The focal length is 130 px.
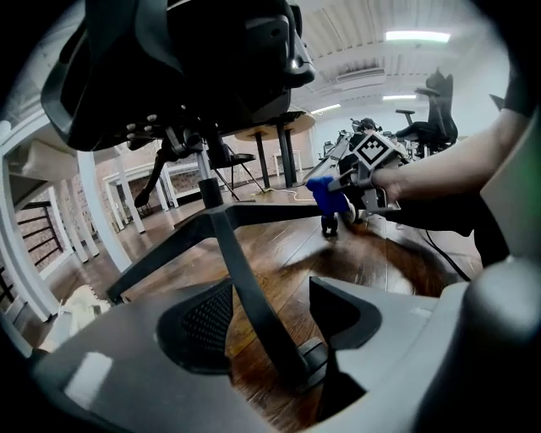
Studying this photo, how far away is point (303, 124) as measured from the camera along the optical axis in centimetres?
136.0

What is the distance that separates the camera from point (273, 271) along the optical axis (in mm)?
297

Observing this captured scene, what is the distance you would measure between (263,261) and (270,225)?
23.2 cm

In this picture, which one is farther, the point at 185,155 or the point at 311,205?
the point at 311,205

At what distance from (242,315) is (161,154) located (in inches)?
14.18

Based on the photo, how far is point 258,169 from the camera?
3716 millimetres

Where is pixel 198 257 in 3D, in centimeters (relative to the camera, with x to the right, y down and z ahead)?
(-25.4, 14.8, 39.9)

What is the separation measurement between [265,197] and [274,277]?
0.90m

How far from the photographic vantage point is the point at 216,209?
287 mm

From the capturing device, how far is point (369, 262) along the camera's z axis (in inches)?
9.89

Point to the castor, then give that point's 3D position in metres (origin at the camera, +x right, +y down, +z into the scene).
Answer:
(330, 226), at (0.200, 0.036, 0.398)

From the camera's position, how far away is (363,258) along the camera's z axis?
27.0 centimetres

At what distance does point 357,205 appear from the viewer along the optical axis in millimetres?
305

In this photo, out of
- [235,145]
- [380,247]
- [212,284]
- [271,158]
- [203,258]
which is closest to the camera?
[212,284]

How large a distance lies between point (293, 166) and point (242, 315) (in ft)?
5.83

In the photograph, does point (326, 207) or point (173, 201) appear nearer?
point (326, 207)

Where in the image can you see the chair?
(211,68)

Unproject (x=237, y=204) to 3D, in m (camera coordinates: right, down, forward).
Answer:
(-0.086, -0.029, 0.317)

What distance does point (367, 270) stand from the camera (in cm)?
23.4
